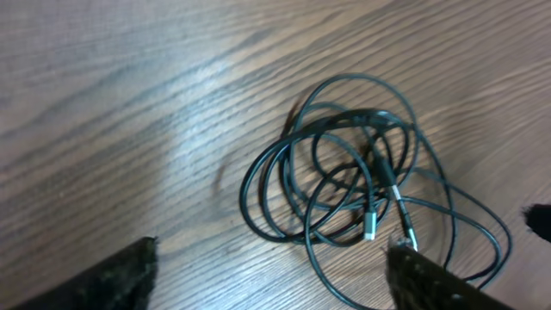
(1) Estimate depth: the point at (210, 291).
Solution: 0.212 m
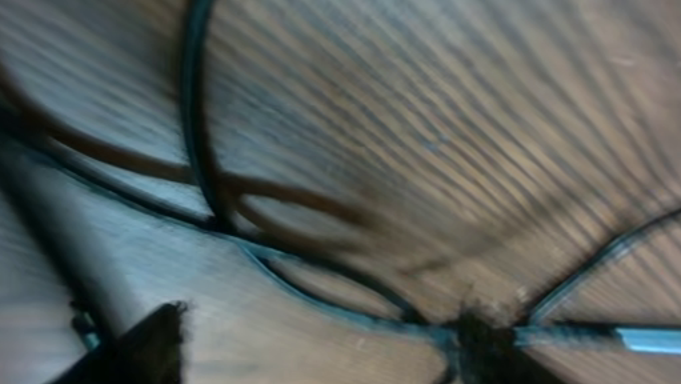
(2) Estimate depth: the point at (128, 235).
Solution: 0.119 m
